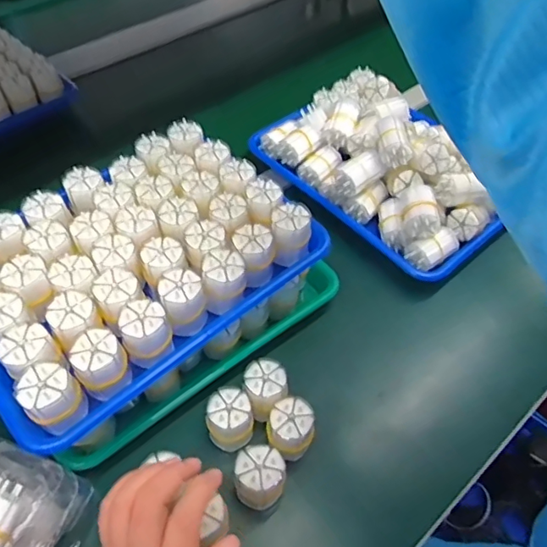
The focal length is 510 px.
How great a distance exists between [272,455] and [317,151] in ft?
1.36

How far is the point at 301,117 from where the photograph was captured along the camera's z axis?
721 mm

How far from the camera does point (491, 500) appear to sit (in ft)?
2.17

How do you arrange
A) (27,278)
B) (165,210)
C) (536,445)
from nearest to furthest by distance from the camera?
1. (27,278)
2. (165,210)
3. (536,445)

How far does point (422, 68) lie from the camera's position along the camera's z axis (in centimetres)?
24.8

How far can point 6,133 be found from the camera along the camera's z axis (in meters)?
0.77

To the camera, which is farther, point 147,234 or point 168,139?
point 168,139

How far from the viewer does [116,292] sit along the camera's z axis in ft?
1.41

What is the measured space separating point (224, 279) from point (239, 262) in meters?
0.02

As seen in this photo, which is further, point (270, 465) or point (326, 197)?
point (326, 197)

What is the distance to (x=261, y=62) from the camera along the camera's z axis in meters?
0.80

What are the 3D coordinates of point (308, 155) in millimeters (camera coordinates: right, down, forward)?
(47, -157, 679)

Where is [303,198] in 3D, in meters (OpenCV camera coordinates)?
(0.040, -0.099, 0.676)

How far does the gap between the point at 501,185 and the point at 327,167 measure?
0.45 meters

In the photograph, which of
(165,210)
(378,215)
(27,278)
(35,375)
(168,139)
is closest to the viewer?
(35,375)

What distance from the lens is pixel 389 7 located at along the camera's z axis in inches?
9.25

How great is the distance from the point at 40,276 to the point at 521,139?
385 millimetres

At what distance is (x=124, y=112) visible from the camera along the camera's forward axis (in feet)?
2.75

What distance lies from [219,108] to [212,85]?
38 mm

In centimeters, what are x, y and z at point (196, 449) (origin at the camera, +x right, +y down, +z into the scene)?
(-7.3, 16.5, 47.7)

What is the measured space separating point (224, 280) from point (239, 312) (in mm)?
63

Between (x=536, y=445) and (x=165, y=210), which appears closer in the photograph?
(x=165, y=210)

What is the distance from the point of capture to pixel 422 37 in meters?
0.24
